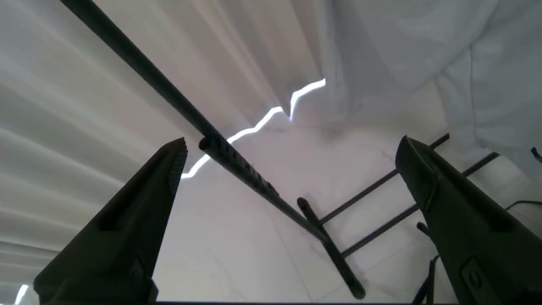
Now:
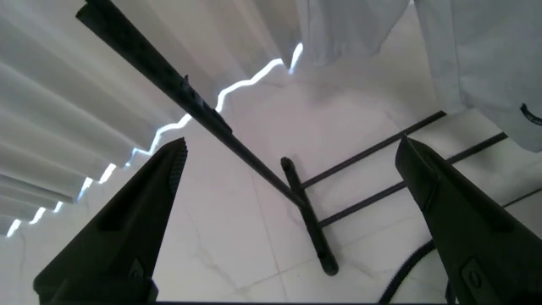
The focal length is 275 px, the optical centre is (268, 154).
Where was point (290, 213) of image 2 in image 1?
[313, 248]
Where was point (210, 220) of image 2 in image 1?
[238, 262]
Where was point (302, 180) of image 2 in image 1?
[319, 217]
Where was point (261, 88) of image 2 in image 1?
[264, 135]
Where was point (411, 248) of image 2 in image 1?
[423, 266]
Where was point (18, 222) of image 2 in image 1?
[25, 287]
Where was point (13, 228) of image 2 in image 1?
[20, 294]
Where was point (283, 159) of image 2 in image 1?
[299, 200]
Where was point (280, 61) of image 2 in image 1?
[280, 109]
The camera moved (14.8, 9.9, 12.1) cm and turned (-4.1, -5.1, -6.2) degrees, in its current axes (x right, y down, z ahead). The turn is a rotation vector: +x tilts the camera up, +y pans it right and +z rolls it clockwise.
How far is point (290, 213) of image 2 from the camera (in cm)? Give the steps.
Match in image 1: (313, 248)
Lens distortion: small
Without the rotation = (313, 248) rotated by (4.1, 5.1, 6.2) degrees = (328, 233)
Shift in x = 328 − 290 = 38 px
Pixels from centre = 328 − 268 = 60 px
Depth = (focal length × move right − pixels from centre × move ahead) ÷ shift = (275 × 14.8 − 60 × 12.1) ÷ 38 = (4070 − 726) ÷ 38 = 3344 ÷ 38 = 88.0 cm
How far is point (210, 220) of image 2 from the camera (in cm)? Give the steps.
Match in image 1: (238, 262)
Lens distortion: small
Without the rotation = (238, 262) rotated by (4.1, 5.1, 6.2) degrees = (253, 237)
Shift in x = 253 − 210 = 43 px
Pixels from centre = 253 − 268 = -15 px
Depth = (focal length × move right − pixels from centre × move ahead) ÷ shift = (275 × 14.8 − (-15) × 12.1) ÷ 43 = (4070 − (-181.5)) ÷ 43 = 4251.5 ÷ 43 = 98.9 cm
